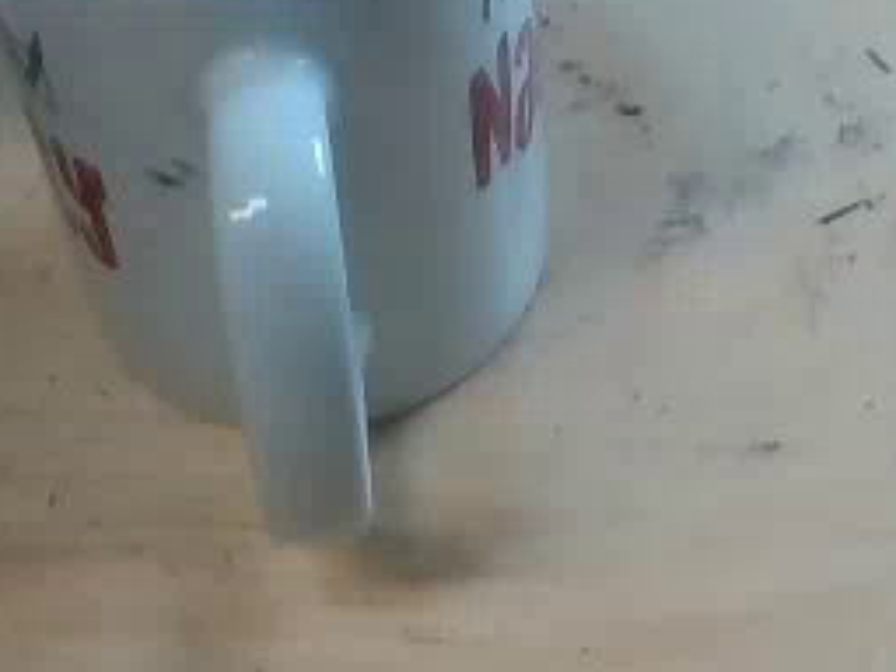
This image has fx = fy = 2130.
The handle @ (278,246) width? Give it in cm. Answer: 1.5 centimeters
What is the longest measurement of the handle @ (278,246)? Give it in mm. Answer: 68 millimeters
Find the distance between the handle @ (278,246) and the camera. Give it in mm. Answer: 273 millimeters
